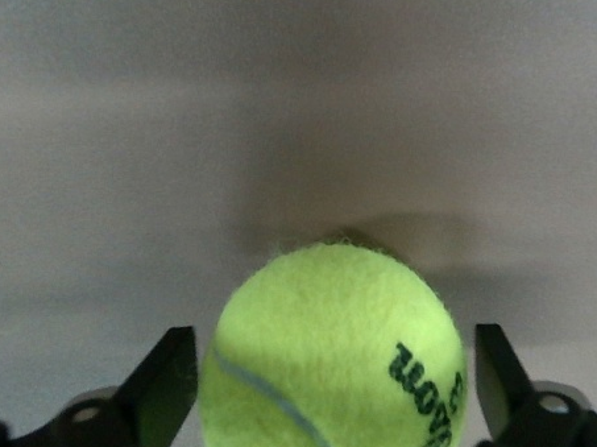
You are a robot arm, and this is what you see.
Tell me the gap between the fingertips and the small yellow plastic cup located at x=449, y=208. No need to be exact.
This image doesn't seem to have a small yellow plastic cup in it.
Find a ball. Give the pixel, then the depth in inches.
x=335, y=359, 4in
